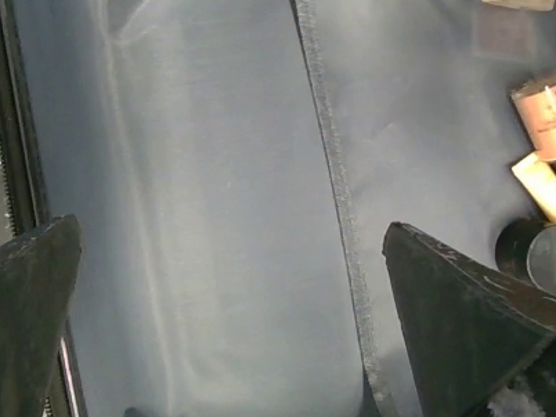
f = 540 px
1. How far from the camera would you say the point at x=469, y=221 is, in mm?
371 mm from the camera.
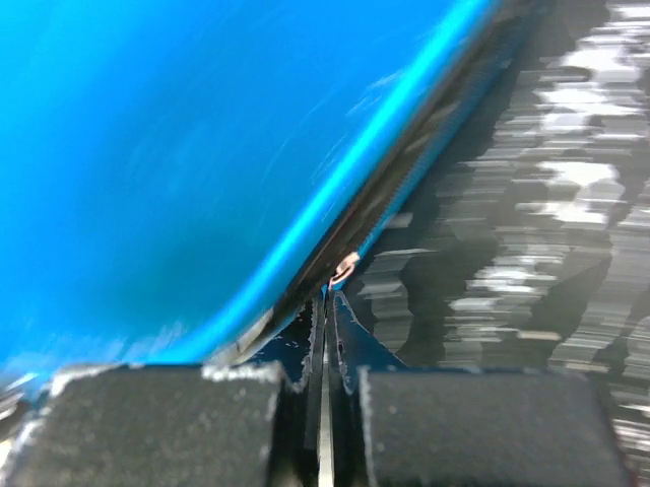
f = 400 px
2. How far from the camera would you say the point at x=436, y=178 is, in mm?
248 mm from the camera.
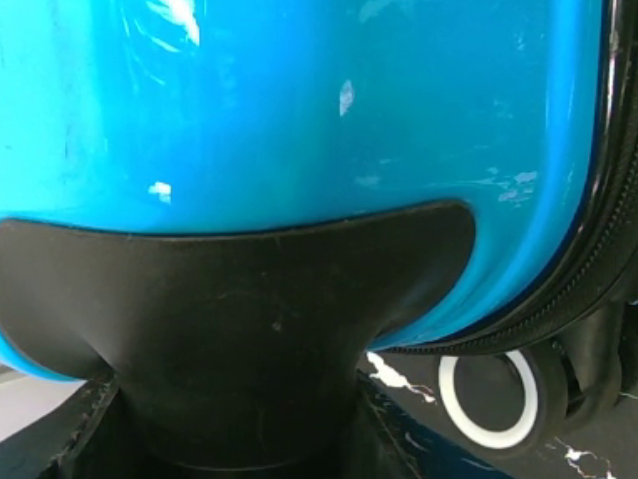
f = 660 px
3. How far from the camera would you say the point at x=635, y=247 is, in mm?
163 mm from the camera.
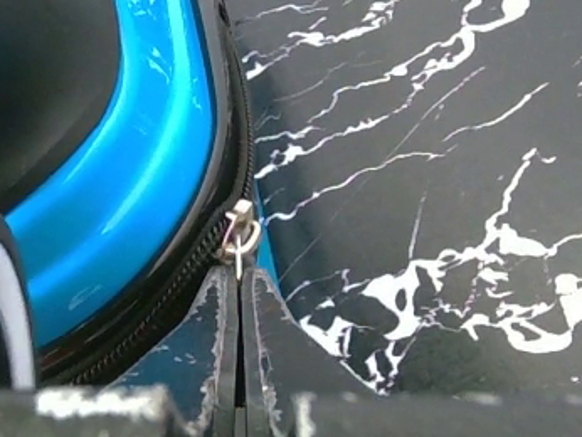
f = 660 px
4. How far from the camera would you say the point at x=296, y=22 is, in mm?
369 mm from the camera.
